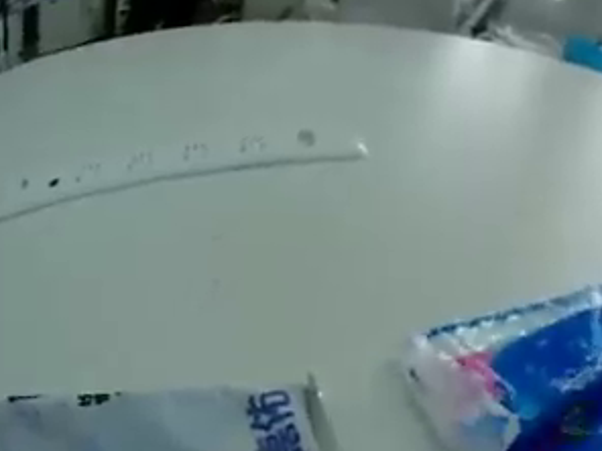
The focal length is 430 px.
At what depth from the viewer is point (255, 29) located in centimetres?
71.9

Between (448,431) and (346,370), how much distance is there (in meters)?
0.049

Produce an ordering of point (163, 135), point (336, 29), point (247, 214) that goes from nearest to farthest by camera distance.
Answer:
point (247, 214), point (163, 135), point (336, 29)

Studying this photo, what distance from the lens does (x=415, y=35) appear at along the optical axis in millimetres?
793

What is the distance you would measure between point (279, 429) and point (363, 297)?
0.085m

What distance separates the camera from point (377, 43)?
26.22 inches

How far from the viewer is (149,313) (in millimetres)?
188

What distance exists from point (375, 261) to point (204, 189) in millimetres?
122

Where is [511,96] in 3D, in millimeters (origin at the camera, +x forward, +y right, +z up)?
(502, 257, 180)

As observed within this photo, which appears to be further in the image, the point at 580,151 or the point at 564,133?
the point at 564,133

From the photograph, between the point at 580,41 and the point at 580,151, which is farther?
the point at 580,41

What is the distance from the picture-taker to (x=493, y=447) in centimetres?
10.7

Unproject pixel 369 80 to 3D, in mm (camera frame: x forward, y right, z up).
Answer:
(476, 66, 167)

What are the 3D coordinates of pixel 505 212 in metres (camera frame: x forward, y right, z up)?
(0.262, 0.133, 0.012)

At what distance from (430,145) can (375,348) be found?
217 mm

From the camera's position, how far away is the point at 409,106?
411mm

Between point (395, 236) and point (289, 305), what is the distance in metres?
0.077

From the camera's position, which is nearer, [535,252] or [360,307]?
[360,307]

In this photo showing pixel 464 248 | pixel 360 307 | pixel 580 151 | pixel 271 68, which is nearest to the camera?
pixel 360 307

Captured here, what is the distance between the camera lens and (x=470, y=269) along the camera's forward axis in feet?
0.700

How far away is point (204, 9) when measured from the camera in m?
3.648

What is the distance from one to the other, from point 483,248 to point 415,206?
2.02 inches

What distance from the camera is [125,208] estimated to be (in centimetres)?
25.7
